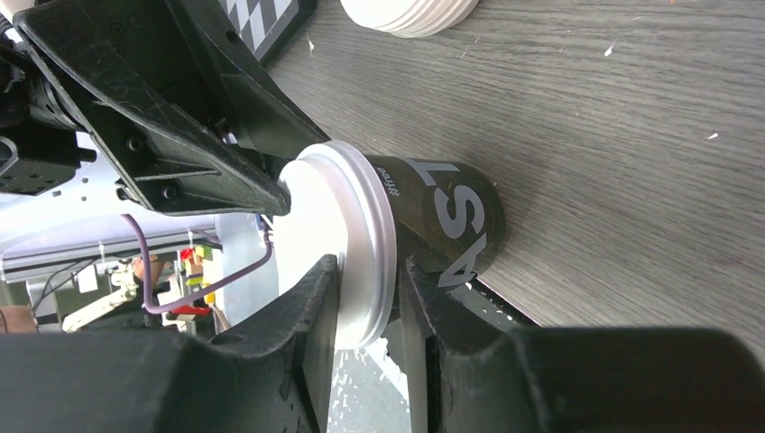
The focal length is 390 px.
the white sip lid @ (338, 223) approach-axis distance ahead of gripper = 10 millimetres
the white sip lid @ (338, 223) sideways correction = 11 millimetres to the left
